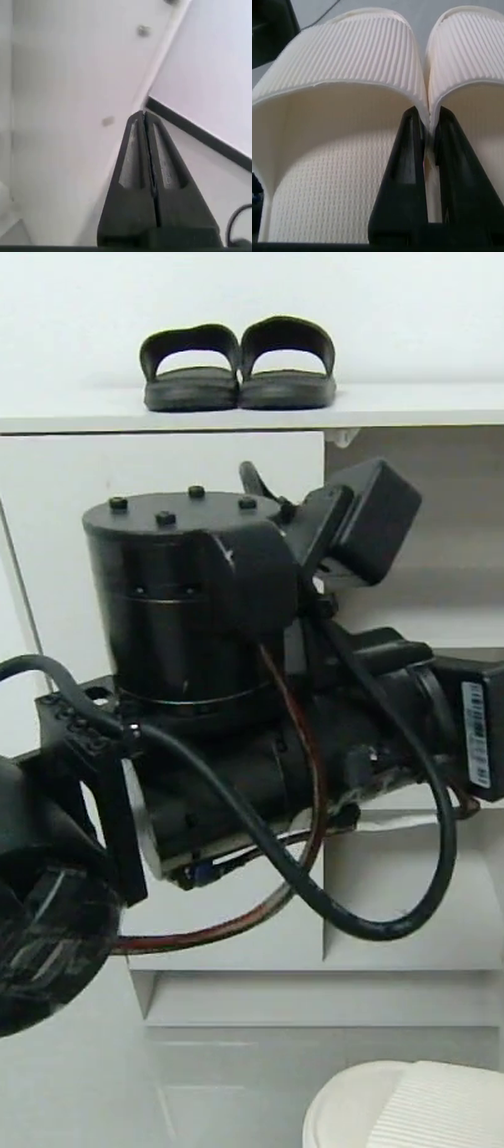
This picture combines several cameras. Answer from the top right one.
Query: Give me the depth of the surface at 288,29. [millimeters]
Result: Approximately 410 millimeters.
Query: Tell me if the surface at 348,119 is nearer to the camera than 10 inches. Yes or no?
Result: yes
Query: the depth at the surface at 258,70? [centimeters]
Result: 38 centimeters, roughly.
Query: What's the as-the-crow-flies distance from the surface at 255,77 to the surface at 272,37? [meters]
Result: Around 0.08 meters, point to point.
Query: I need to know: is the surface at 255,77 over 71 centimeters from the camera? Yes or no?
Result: no
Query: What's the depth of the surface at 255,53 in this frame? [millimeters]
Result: Close to 397 millimeters.
